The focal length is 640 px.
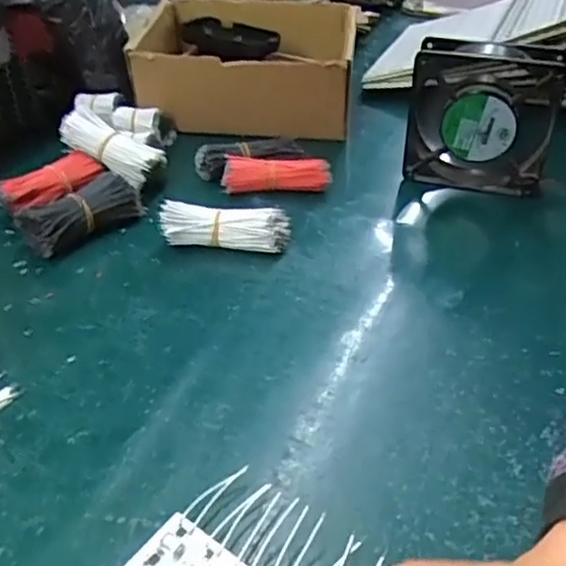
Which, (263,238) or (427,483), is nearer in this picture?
(427,483)

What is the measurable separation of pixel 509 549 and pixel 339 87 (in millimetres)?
461

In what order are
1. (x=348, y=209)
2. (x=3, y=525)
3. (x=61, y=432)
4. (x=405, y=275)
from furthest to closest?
(x=348, y=209), (x=405, y=275), (x=61, y=432), (x=3, y=525)

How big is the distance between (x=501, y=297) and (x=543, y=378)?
0.08 m

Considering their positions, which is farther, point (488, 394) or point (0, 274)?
point (0, 274)

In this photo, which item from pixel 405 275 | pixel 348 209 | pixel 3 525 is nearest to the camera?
pixel 3 525

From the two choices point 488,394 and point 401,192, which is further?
point 401,192

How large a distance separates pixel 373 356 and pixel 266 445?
9.4 centimetres

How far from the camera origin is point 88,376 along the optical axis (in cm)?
40.7

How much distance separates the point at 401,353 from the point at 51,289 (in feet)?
0.85

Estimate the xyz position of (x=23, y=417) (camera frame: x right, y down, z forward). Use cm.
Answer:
(-15.2, 7.9, 37.5)

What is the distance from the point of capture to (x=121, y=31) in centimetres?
68.0

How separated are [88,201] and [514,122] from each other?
0.36 m

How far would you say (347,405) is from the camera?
0.38m

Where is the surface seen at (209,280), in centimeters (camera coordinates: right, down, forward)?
(-5.5, -0.2, 48.0)

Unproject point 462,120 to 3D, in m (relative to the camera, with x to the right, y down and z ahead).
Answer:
(0.151, -0.137, 0.533)

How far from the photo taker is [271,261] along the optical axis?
501 mm

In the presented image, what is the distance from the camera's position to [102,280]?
0.48 metres

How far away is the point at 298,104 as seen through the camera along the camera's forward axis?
65.3 centimetres

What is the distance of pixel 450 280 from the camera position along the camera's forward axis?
475mm

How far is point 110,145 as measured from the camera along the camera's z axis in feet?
1.88

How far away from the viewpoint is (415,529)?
314 mm

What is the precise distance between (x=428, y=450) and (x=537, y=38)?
0.48 m
